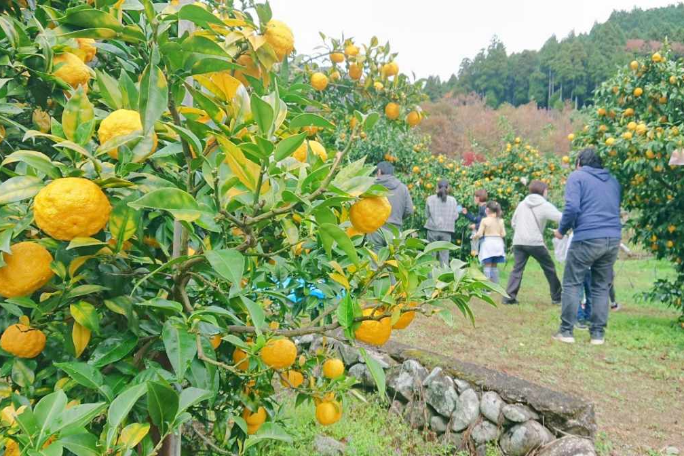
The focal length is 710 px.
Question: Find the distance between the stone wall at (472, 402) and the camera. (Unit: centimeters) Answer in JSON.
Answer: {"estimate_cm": 446.2}

